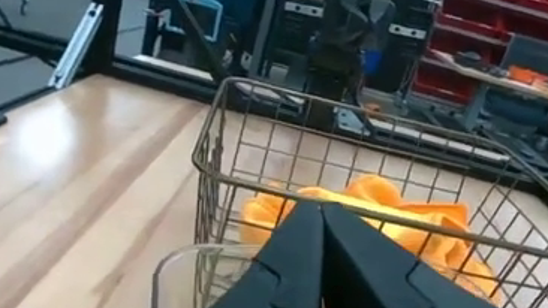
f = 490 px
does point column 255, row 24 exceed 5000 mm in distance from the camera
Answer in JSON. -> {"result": false}
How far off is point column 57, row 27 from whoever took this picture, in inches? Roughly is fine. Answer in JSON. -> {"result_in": 141}
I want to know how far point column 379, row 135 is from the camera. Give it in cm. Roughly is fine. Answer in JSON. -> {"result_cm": 77}
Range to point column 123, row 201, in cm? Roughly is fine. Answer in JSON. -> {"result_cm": 44}
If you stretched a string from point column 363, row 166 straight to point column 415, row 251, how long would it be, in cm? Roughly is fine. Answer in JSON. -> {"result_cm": 37}
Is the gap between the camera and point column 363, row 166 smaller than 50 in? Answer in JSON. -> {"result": true}
